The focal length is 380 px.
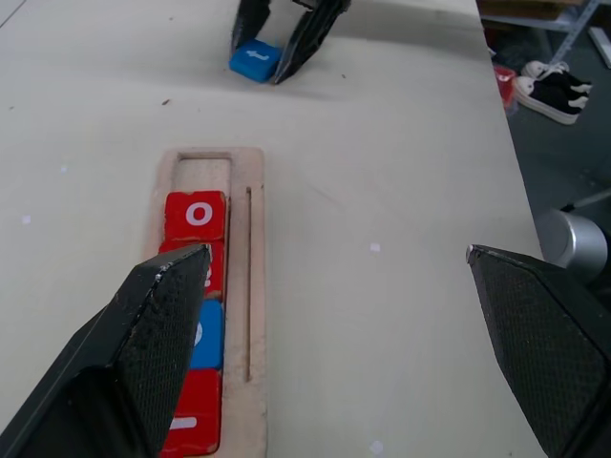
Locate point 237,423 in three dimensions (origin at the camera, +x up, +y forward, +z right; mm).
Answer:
(-78, 151, -28)

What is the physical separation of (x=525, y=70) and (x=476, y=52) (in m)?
1.334

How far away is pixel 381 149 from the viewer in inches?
9.63

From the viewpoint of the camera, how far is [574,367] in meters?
0.062

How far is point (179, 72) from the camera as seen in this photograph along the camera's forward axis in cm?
26.8

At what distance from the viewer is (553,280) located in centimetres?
7.2

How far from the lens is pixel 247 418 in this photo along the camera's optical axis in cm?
15.3

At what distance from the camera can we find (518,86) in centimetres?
133.2

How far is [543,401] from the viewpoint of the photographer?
7.0cm

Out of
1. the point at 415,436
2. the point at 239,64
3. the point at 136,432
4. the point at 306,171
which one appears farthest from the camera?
the point at 239,64

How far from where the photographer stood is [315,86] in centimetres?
27.2

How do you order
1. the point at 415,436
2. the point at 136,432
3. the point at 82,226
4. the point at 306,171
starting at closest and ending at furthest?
the point at 136,432 < the point at 415,436 < the point at 82,226 < the point at 306,171

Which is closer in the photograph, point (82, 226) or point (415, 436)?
point (415, 436)

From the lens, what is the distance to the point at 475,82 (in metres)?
0.292

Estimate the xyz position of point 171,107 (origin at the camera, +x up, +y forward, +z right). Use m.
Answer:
(0.082, 0.249, -0.090)

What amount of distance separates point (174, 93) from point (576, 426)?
0.268 metres

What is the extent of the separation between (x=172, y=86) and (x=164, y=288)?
0.227 metres

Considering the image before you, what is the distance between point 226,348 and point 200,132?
0.141m

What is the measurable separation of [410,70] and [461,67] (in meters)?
0.046

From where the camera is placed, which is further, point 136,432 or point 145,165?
point 145,165

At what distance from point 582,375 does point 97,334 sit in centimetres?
8.0

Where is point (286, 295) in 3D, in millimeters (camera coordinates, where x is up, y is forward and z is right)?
(-32, 185, -9)

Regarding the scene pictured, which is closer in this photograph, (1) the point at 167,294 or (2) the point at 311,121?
(1) the point at 167,294
